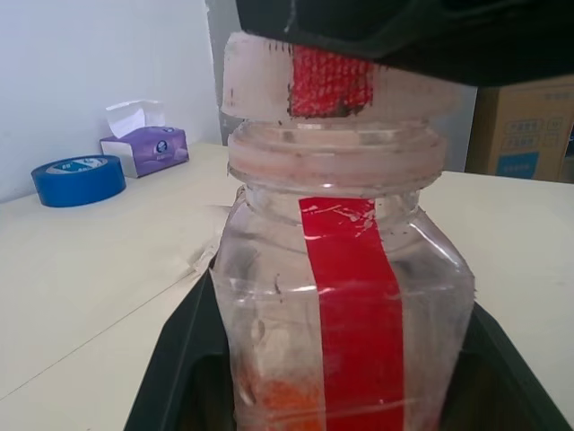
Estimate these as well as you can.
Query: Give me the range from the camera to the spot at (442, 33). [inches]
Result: 1.8
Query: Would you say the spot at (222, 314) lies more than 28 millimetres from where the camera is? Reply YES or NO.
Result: YES
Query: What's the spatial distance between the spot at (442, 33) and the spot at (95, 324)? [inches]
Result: 11.6
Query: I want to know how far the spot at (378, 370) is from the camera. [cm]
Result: 5.8
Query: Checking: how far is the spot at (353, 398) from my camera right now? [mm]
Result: 58
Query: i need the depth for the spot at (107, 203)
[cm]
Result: 49.7
